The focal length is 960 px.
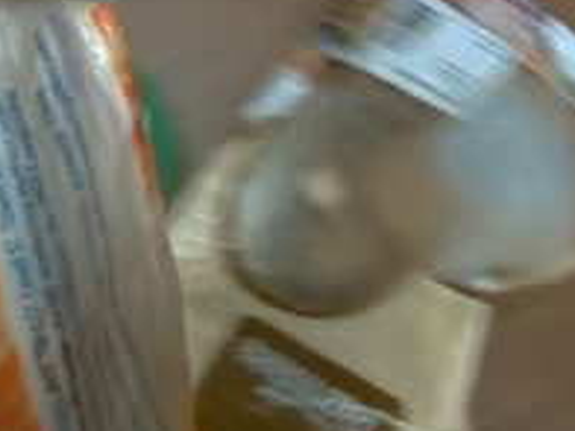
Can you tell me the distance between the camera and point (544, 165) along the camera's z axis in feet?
1.14

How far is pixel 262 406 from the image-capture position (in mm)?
348

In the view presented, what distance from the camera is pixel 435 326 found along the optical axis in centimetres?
34.4

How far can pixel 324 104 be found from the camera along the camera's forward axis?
0.38 metres

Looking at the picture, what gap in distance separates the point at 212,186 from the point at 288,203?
0.03 m

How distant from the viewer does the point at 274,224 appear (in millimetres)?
376

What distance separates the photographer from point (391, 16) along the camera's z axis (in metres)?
0.38

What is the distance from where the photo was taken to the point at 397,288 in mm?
354

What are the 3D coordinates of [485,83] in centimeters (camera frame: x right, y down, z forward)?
(6.6, -4.5, 35.0)

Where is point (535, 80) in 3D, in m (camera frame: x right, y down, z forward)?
(0.083, -0.046, 0.353)

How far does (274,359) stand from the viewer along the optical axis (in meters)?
0.35

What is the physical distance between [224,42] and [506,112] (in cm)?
12.0

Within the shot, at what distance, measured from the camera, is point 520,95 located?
0.35 meters

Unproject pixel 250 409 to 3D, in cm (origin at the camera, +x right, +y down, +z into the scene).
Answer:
(-1.4, 7.1, 34.9)
